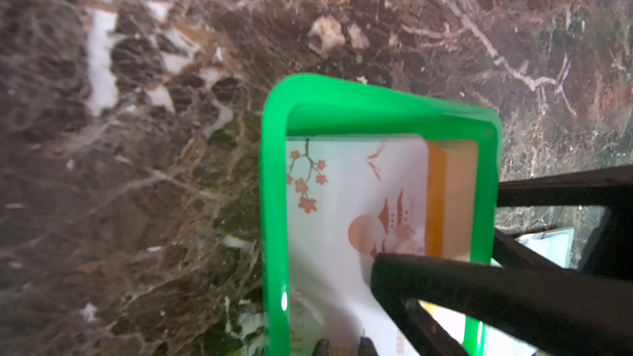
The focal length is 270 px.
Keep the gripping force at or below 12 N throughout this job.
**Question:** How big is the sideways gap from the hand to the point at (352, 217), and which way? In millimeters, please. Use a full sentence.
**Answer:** The left/right displacement of the point at (352, 217) relative to the tool tip is 4 mm right.

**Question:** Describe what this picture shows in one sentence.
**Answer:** A black gripper reaches over a green-rimmed container holding a white piece printed with reddish flowers and a castle-like design, on a dark brown marbled surface.

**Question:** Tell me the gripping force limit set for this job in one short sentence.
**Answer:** The gripping force limit is 12 N.

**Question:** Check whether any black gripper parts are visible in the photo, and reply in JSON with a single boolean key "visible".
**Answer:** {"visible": true}

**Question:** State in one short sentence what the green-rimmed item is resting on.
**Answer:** The green-rimmed item is resting on a dark marbled surface.

